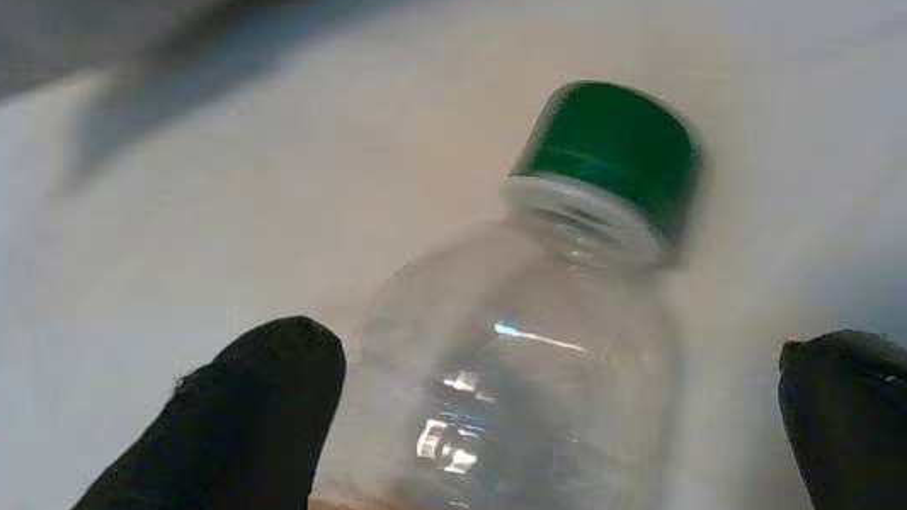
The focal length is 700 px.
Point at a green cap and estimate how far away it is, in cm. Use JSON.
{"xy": [603, 135], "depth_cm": 12.1}
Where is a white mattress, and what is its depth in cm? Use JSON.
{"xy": [848, 46], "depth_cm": 12.3}
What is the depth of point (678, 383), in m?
0.124
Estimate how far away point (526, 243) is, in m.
0.136
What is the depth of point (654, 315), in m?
0.127
